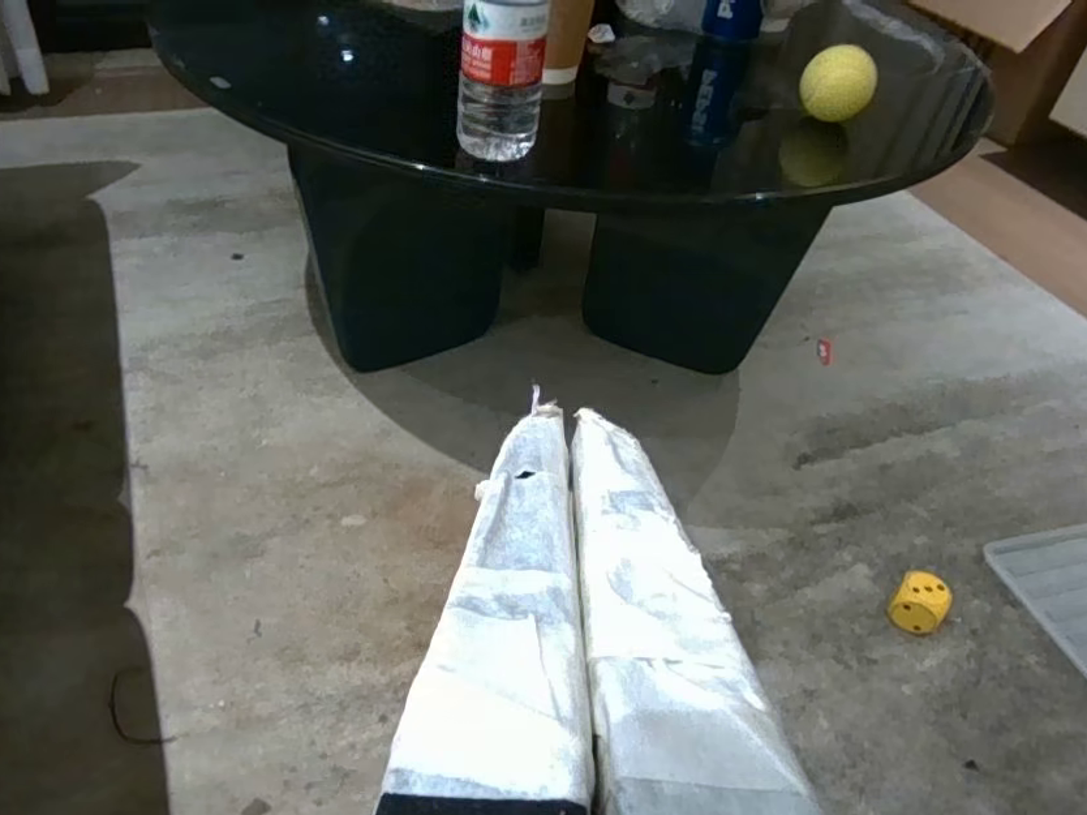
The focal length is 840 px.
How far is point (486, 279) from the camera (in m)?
1.139
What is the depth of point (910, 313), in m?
1.359
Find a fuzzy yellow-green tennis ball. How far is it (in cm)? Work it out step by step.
Location: (841, 73)
Opposite edges: (822, 50), (854, 115)
Size in pixels = sqrt((854 - 822)^2 + (115 - 50)^2) = 72 px
Actual size: about 6.4 cm
Depth = focal length * actual size / size in pixels = 840 * 6.4 / 72 = 74.7 cm
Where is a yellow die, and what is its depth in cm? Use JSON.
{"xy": [922, 601], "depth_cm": 87.8}
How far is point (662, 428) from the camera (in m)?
1.112
